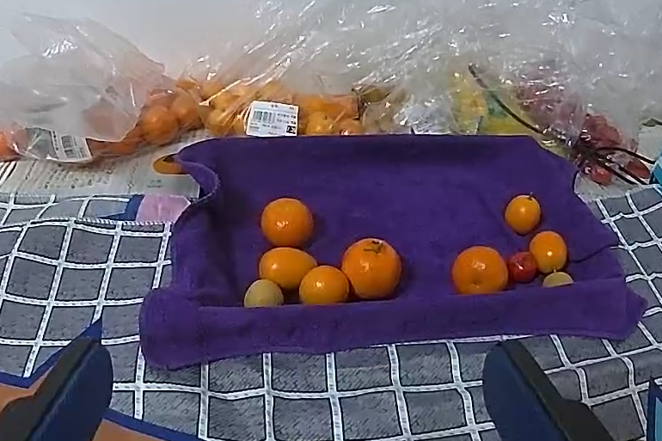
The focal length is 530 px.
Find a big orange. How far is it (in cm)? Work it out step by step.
Position in the image: (285, 221)
Endpoints: (260, 222), (313, 222)
Apparent size = 313 − 260 = 53 px
Real size ≈ 4.1 cm
Depth = focal length × real size ÷ apparent size = 530 × 4.1 ÷ 53 = 41.0 cm
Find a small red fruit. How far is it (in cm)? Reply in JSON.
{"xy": [523, 267], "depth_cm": 38.6}
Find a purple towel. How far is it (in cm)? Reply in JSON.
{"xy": [432, 193], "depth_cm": 48.6}
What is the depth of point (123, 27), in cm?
55.9
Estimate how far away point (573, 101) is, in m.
0.503
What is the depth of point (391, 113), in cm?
53.2
